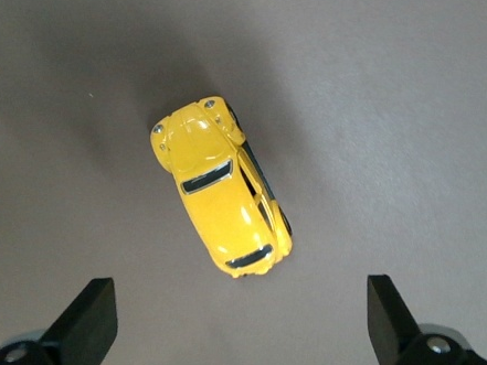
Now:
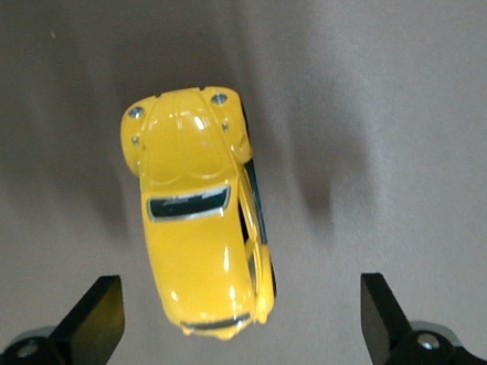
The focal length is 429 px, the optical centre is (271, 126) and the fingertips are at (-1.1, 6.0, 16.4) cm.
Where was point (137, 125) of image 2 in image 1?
[161, 136]
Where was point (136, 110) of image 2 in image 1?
[158, 127]
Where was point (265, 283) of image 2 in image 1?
[279, 224]
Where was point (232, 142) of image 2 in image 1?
[226, 130]
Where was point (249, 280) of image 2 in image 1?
[262, 219]
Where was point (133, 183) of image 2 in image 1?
[168, 179]
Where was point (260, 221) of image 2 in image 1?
[264, 185]
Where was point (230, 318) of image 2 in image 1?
[258, 249]
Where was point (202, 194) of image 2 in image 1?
[214, 169]
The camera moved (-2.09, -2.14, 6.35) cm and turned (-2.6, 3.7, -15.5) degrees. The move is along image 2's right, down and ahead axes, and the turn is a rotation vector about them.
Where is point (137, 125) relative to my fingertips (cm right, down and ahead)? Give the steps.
In image 1: (161, 136)
Lens distortion: small
Corrected for the turn = (161, 136) rotated by (2.6, -3.7, 15.5) degrees = (135, 83)
Parallax in y = 83 - 125 = -42 px
Pixels from centre = 83 - 126 = -43 px
Depth = (focal length · move down - pixels from centre · move ahead) / parallax = (429 · (-2.14) - (-43) · 6.35) / (-42) = (-918.06 - (-273.05)) / (-42) = -645.01 / (-42) = 15.4 cm
Right of the camera = (x - centre x) · depth / focal length = (137 - 271) · 15.4 / 429 = -4.8 cm
Down from the camera = (y - centre y) · depth / focal length = (125 - 126) · 15.4 / 429 = 0.0 cm
From the fingertips = (right, down, depth) - fingertips = (-4.8, 0.0, 15.4) - (-1.1, 6.0, 16.4) = (-3.7, -6.0, -1.0) cm
Between the fingers? no
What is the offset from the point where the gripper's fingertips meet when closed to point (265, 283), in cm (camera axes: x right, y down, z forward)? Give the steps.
In image 1: (279, 224)
Lens distortion: small
Corrected for the turn = (279, 224) rotated by (2.6, -3.7, 15.5) degrees = (228, 199)
Parallax in y = 199 - 283 = -84 px
Pixels from centre = 199 - 126 = 73 px
Depth = (focal length · move down - pixels from centre · move ahead) / parallax = (429 · (-2.14) - 73 · 6.35) / (-84) = (-918.06 - 463.55) / (-84) = -1381.61 / (-84) = 16.4 cm
Right of the camera = (x - centre x) · depth / focal length = (265 - 271) · 16.4 / 429 = -0.2 cm
Down from the camera = (y - centre y) · depth / focal length = (283 - 126) · 16.4 / 429 = 6.0 cm
From the fingertips = (right, down, depth) - fingertips = (-0.2, 6.0, 16.4) - (-1.1, 6.0, 16.4) = (0.9, 0.0, 0.0) cm
Between the fingers? yes
